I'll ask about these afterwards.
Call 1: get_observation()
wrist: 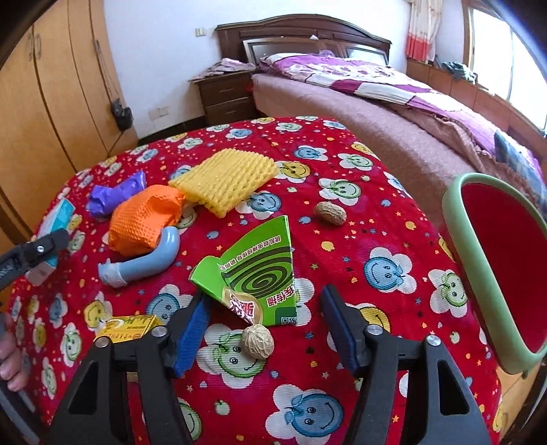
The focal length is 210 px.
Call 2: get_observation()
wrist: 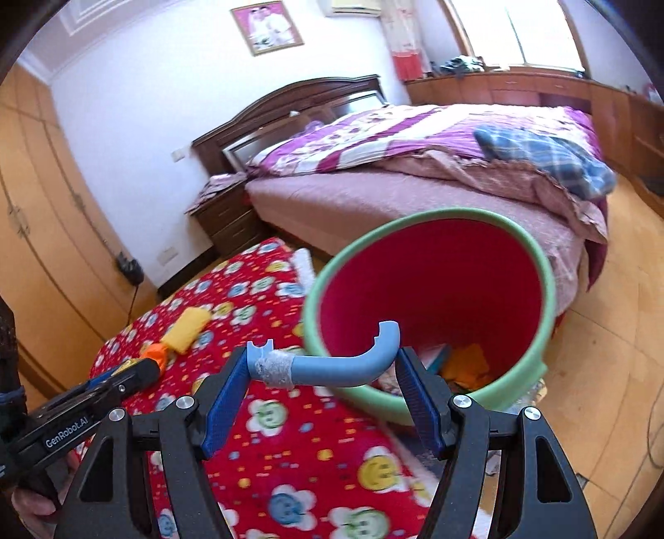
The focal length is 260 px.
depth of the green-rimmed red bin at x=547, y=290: 15.2 cm.
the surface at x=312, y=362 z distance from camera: 10.5 cm.
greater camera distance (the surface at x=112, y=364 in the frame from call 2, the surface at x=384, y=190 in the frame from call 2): The surface at x=384, y=190 in the frame from call 2.
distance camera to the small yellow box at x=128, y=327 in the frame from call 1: 9.2 cm.
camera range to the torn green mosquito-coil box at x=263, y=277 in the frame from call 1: 12.3 cm.
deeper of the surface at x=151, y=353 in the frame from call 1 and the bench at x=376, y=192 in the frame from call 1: The bench at x=376, y=192 in the frame from call 1.
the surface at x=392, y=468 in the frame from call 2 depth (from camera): 13.5 cm.
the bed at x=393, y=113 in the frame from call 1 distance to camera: 63.1 cm.
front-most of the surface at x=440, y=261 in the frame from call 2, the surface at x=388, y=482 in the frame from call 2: The surface at x=388, y=482 in the frame from call 2.
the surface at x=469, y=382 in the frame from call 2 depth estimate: 33.3 cm.
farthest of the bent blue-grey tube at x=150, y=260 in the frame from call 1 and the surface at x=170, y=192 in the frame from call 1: The surface at x=170, y=192 in the frame from call 1.
